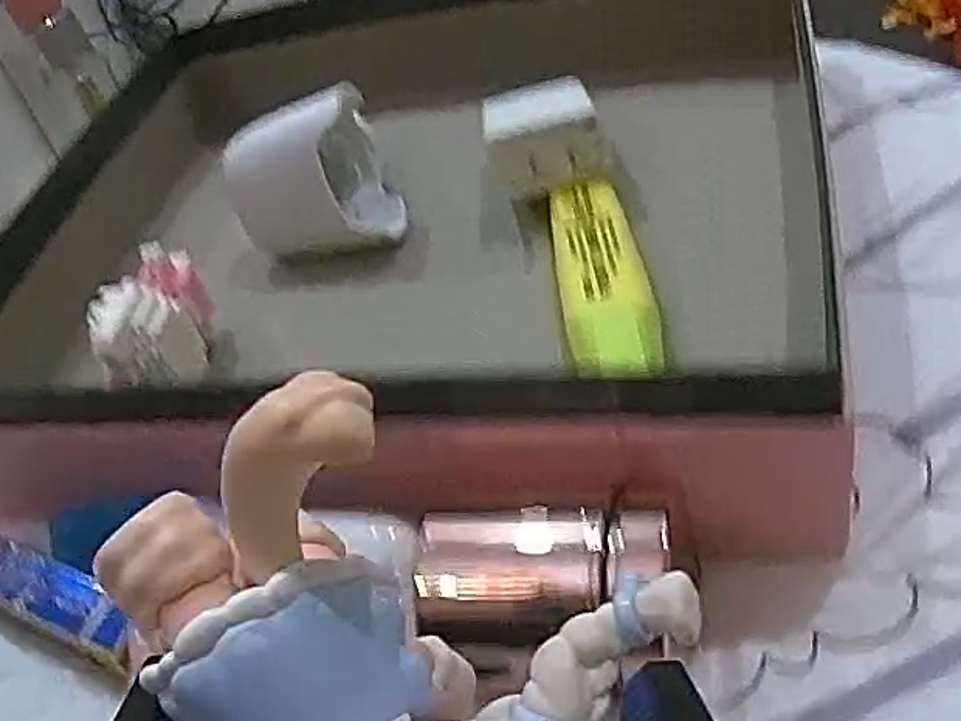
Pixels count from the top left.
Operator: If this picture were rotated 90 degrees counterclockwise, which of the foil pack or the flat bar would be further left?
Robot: The flat bar.
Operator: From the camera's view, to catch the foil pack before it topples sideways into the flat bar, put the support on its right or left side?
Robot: Right.
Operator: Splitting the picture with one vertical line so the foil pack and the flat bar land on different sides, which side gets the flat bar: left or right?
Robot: Right.
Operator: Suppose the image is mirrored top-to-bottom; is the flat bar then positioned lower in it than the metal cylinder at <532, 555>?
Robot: Yes.
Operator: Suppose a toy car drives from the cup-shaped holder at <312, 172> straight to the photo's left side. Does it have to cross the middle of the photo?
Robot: No.
